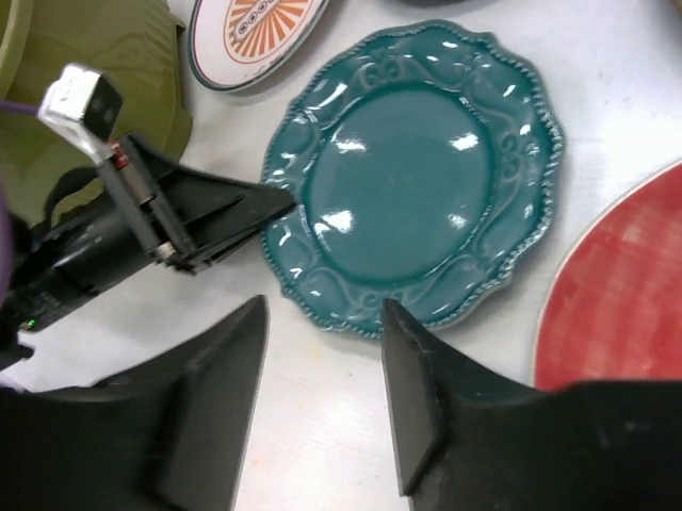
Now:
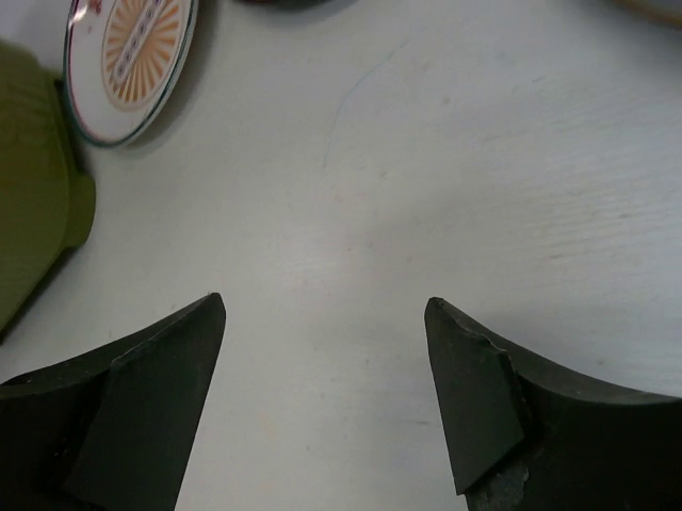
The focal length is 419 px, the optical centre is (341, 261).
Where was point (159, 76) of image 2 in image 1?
[279, 39]
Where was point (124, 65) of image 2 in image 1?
[247, 24]
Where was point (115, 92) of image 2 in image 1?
[233, 45]
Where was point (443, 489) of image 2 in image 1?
hidden
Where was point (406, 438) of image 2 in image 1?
hidden
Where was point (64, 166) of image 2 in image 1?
[173, 98]
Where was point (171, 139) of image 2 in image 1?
[276, 95]
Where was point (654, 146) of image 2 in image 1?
out of view
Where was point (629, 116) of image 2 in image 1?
out of view
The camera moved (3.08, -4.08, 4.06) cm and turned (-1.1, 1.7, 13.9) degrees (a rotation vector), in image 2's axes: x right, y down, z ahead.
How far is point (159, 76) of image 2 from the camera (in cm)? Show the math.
Same point in image 1: (279, 39)
Lens distortion: small
Without the rotation = (279, 39) rotated by (1.1, -1.7, -13.9) degrees = (212, 50)
Parallax in x = 212 − 159 = 53 px
Pixels from centre = 212 − 341 = -129 px
Depth = (focal length × move right − pixels from centre × move ahead) / parallax = (419 × 3.08 − (-129) × 4.06) / 53 = (1290.52 − (-523.74)) / 53 = 1814.26 / 53 = 34.2 cm
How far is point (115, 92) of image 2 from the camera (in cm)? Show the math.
Same point in image 1: (233, 45)
Lens distortion: small
Without the rotation = (233, 45) rotated by (1.1, -1.7, -13.9) degrees = (168, 67)
Parallax in x = 168 − 115 = 53 px
Pixels from centre = 168 − 341 = -173 px
Depth = (focal length × move right − pixels from centre × move ahead) / parallax = (419 × 3.08 − (-173) × 4.06) / 53 = (1290.52 − (-702.38)) / 53 = 1992.9 / 53 = 37.6 cm
